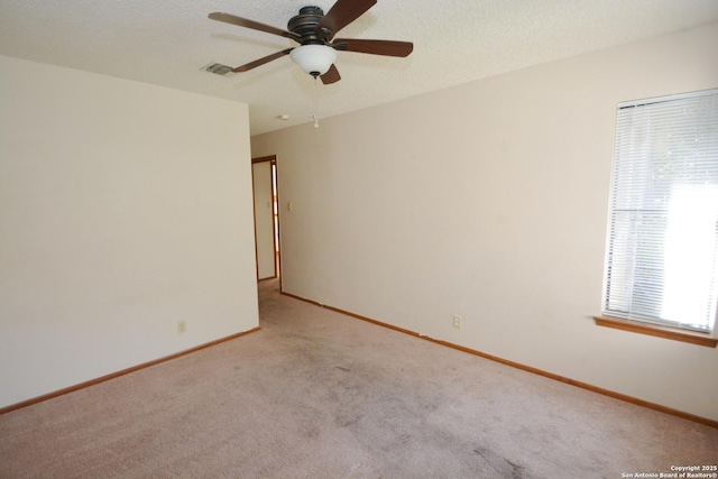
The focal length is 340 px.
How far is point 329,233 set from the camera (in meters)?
4.37

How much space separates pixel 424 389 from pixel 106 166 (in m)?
3.04

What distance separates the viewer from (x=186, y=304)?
3279 mm

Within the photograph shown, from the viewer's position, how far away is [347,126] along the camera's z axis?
3.95 meters

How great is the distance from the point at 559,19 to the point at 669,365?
2.27 meters

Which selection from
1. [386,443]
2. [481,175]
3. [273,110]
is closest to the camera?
[386,443]

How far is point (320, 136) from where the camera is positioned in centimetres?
425

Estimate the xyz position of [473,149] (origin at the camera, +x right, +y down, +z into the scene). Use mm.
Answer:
(995, -777, 2982)

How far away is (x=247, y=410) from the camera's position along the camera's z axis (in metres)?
2.40

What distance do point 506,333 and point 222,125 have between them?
328cm

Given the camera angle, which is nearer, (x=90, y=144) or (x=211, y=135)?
(x=90, y=144)

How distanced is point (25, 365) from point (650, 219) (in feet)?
14.5

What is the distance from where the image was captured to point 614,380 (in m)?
2.45

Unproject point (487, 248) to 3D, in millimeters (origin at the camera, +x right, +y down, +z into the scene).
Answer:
(1117, 78, 2996)

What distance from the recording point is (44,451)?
6.64 ft

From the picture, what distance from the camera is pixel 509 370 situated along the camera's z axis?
2.87m

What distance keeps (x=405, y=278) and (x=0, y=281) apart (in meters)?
3.20

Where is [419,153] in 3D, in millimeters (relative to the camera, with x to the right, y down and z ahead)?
(585, -842, 3359)

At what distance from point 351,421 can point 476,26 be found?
8.36ft

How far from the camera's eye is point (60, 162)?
8.29ft

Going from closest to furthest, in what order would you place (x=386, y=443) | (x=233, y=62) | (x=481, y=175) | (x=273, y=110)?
(x=386, y=443) → (x=233, y=62) → (x=481, y=175) → (x=273, y=110)

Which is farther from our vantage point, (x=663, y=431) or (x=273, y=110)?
(x=273, y=110)

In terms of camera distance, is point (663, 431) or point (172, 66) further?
point (172, 66)
